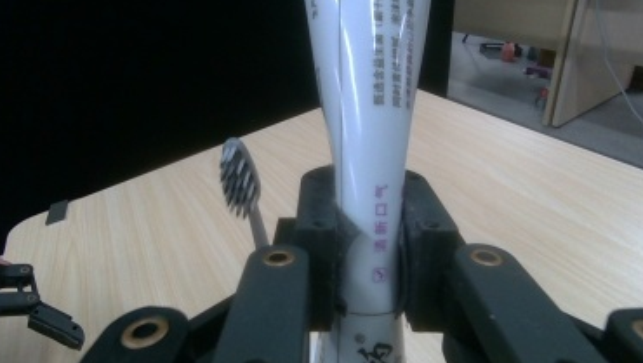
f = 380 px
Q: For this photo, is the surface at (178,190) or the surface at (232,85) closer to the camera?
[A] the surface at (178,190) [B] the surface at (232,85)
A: A
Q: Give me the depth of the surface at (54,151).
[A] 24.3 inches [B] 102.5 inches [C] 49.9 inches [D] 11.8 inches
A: A
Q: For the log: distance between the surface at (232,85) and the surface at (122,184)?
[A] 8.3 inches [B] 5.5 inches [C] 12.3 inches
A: C
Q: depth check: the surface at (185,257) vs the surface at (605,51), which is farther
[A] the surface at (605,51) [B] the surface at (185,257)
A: A
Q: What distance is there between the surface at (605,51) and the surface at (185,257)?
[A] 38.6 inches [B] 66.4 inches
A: B
